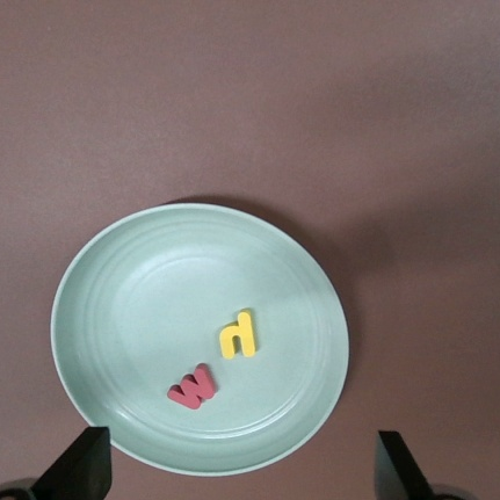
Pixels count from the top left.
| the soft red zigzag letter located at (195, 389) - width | 2.2 cm |
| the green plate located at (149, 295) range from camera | 31.2 cm |
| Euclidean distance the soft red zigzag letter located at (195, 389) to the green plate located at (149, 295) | 7.6 cm |
